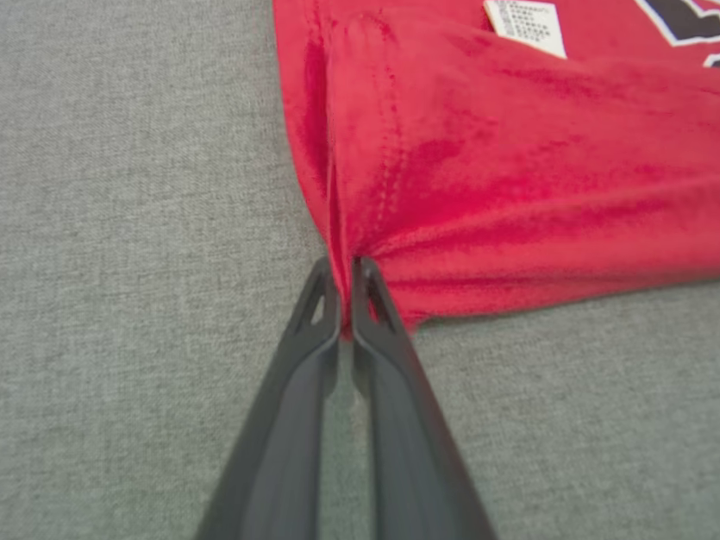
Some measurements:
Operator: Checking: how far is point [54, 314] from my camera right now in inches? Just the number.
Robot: 4.5
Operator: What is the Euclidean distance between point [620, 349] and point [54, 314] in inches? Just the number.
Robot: 6.2
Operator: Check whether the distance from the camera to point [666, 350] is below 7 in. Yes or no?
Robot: yes
